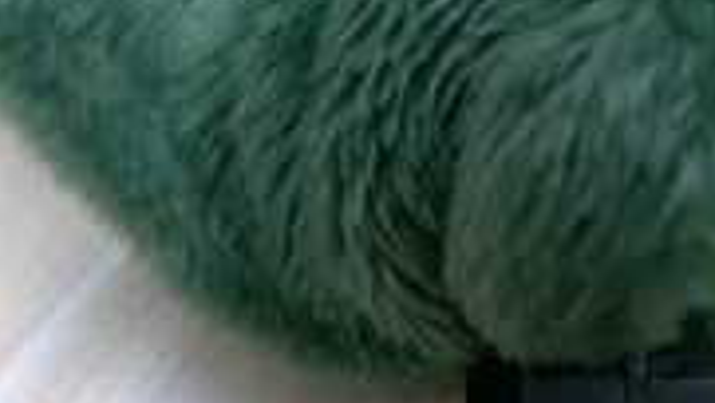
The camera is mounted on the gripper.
measured depth of the green plush toy at [547, 37] - 0.072 metres
d(the green plush toy at [547, 37], pixel [203, 37]) - 0.042 metres
pixel [49, 389] vs pixel [420, 365] depth delta - 0.028 metres
pixel [420, 365]–pixel [440, 215] distance - 0.020 metres
